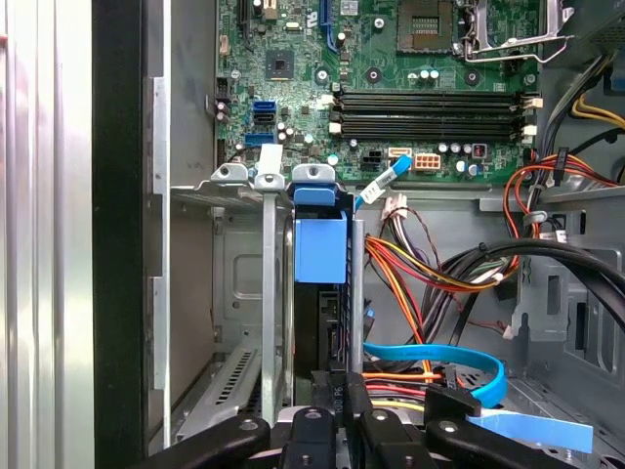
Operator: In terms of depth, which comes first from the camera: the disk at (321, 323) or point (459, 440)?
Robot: Weighing the disk at (321, 323) against point (459, 440) for camera distance, the nearer is point (459, 440).
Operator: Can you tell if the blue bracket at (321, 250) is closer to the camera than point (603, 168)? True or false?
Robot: true
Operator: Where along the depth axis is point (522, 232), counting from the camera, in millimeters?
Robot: From the lens, point (522, 232) is about 300 mm away.
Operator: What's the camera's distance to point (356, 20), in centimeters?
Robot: Point (356, 20) has a depth from the camera of 29 cm.
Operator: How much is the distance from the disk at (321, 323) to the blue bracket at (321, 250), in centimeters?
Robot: The Euclidean distance from the disk at (321, 323) to the blue bracket at (321, 250) measures 3 cm.
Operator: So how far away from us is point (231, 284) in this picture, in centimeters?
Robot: Seen from the camera, point (231, 284) lies at a depth of 32 cm.
